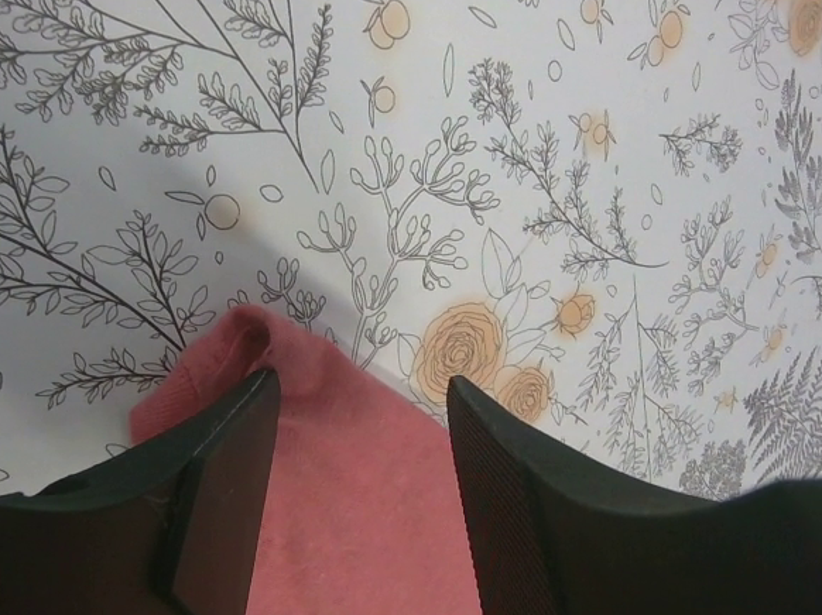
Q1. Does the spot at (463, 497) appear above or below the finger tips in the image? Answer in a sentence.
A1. The spot at (463, 497) appears below the finger tips in the image.

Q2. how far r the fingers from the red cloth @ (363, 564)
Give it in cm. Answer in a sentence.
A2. The straight-line distance between the gripper tips and the red cloth @ (363, 564) is 8.9 cm.

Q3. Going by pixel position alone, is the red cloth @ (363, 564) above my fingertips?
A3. No.

